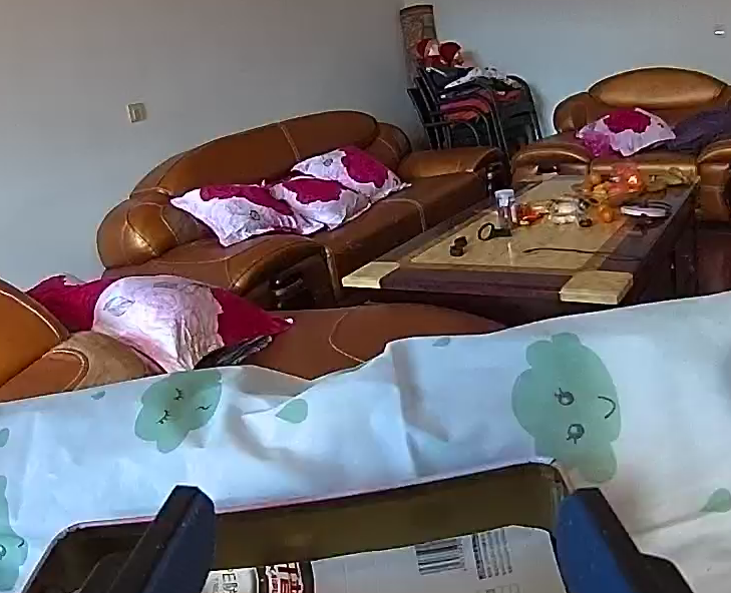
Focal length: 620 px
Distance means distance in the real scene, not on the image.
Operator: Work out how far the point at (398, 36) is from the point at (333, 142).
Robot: Approximately 5.1 feet
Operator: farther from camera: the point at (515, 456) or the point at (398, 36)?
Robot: The point at (398, 36)
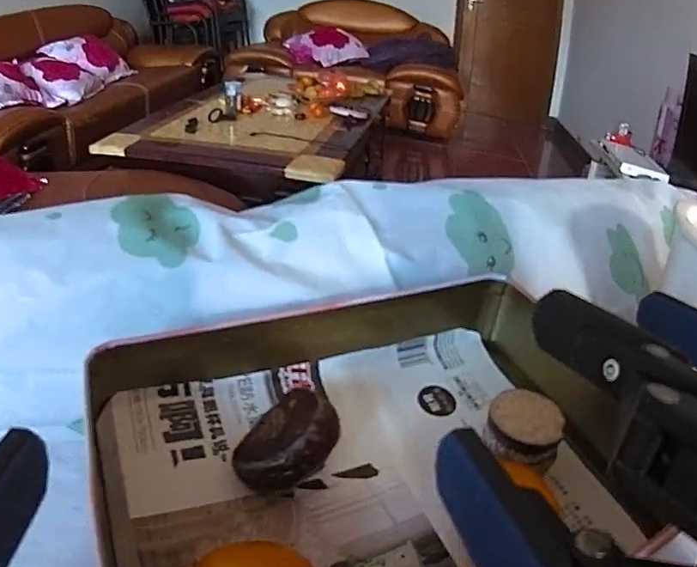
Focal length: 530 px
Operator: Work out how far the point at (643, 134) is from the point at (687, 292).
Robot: Approximately 10.1 feet
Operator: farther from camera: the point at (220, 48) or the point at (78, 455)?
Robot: The point at (220, 48)
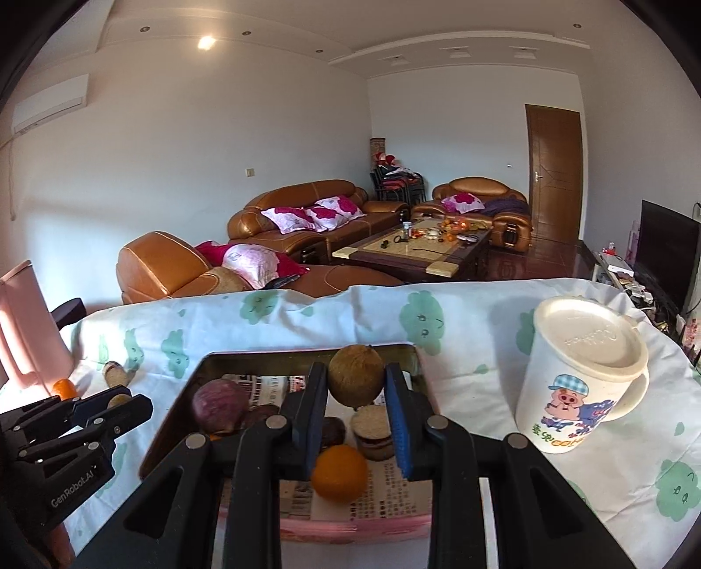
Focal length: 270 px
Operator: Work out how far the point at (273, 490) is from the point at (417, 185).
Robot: Approximately 14.3 feet
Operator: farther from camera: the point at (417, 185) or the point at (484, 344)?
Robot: The point at (417, 185)
